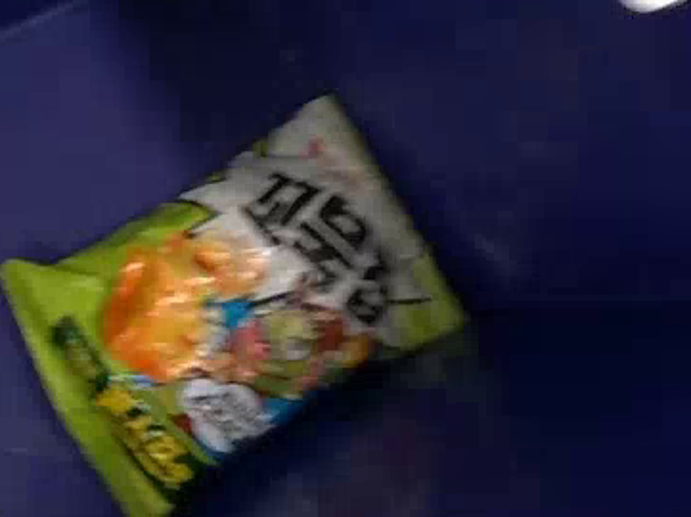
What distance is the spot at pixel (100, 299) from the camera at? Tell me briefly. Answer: Measured from the camera, the spot at pixel (100, 299) is 42.0 centimetres away.
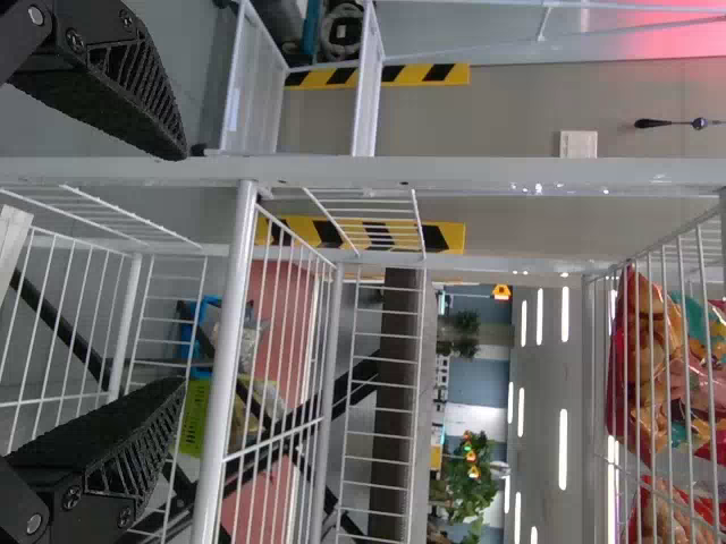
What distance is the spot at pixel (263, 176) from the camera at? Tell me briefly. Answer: Measured from the camera, the spot at pixel (263, 176) is 26.8 centimetres away.
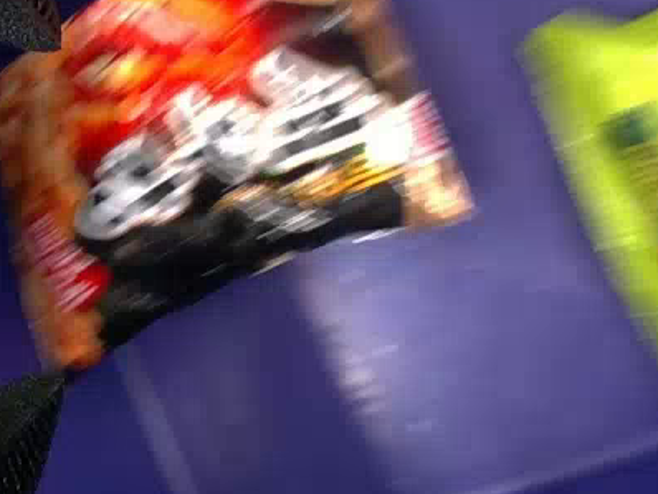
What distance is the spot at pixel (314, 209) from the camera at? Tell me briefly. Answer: Measured from the camera, the spot at pixel (314, 209) is 26.3 centimetres away.
